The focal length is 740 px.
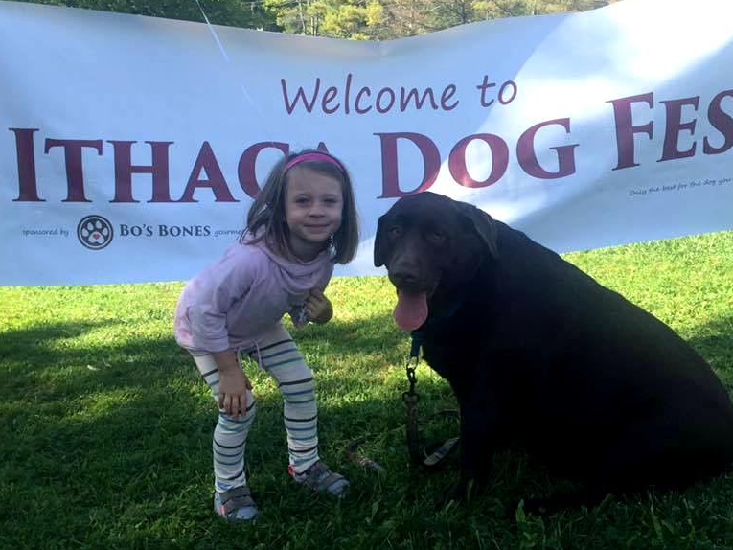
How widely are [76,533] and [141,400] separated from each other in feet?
4.13

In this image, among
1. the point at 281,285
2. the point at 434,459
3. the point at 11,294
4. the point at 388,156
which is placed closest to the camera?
the point at 281,285

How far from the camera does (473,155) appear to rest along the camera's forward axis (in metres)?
3.67

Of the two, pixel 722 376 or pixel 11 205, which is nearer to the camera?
pixel 11 205

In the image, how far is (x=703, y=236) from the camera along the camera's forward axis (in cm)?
762

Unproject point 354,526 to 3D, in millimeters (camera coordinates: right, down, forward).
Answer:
(-44, 895, 2636)

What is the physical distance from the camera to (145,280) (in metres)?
3.41

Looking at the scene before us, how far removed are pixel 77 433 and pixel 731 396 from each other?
125 inches

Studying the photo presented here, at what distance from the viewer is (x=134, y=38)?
3249mm

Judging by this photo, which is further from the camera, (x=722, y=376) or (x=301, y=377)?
(x=722, y=376)

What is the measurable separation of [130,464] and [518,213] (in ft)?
7.15

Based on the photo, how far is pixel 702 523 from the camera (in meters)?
2.46

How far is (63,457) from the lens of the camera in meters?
3.25

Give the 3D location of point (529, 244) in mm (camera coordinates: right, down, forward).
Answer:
(608, -113, 2765)

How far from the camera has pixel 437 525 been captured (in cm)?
256

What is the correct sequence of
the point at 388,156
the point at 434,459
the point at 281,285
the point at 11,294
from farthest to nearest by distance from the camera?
the point at 11,294
the point at 388,156
the point at 434,459
the point at 281,285

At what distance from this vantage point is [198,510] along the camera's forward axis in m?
2.79

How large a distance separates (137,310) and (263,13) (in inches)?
1546

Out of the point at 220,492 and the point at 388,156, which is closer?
the point at 220,492

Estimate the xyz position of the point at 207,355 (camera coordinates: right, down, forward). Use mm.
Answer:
(-568, 286, 2654)

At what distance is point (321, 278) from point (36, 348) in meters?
2.86

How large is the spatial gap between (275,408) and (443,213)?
1623 millimetres

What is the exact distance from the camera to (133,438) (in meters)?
3.45
